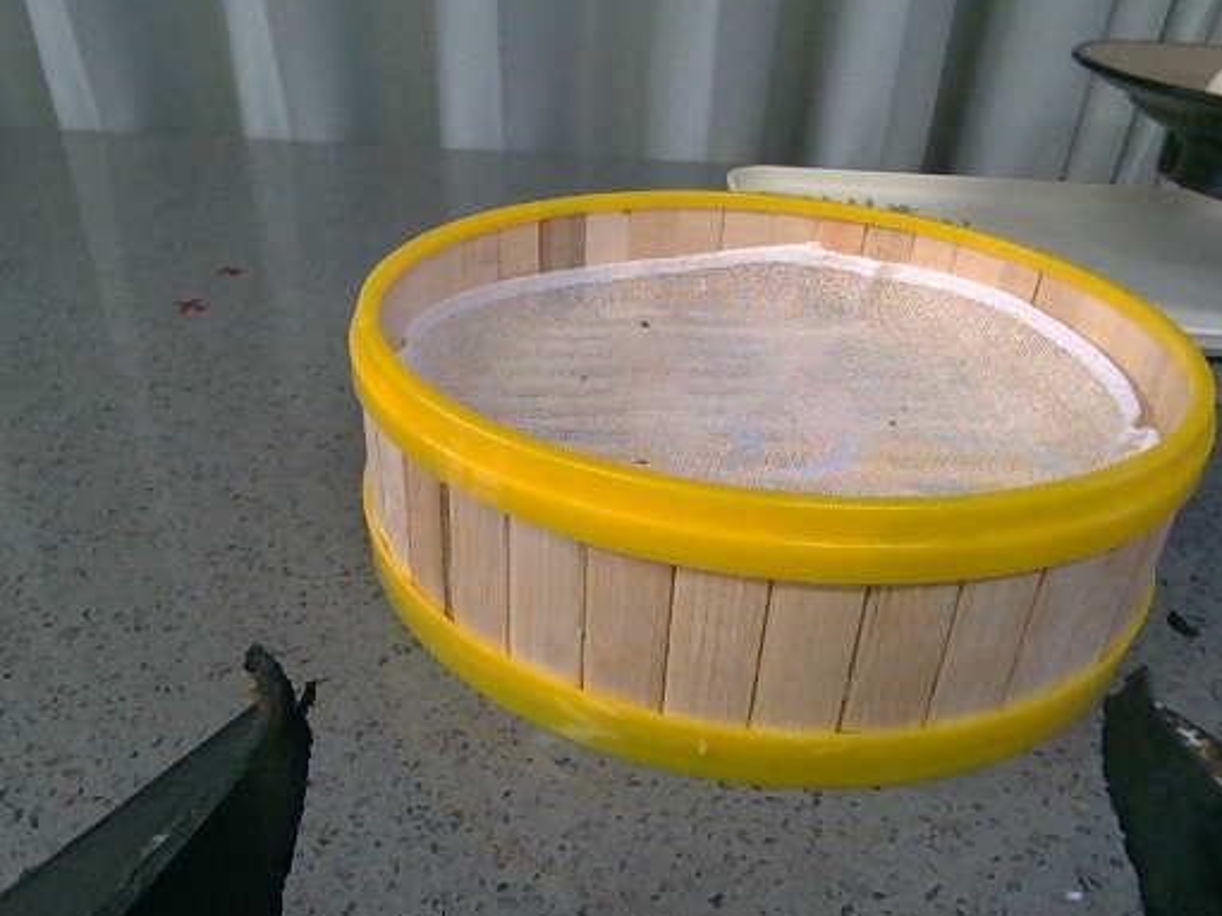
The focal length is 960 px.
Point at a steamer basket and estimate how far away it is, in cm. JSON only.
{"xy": [694, 627], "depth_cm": 18.0}
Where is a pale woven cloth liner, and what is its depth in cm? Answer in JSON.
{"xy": [768, 367], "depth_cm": 31.2}
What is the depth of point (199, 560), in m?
0.25
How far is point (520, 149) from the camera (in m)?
0.71
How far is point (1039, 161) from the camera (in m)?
0.70
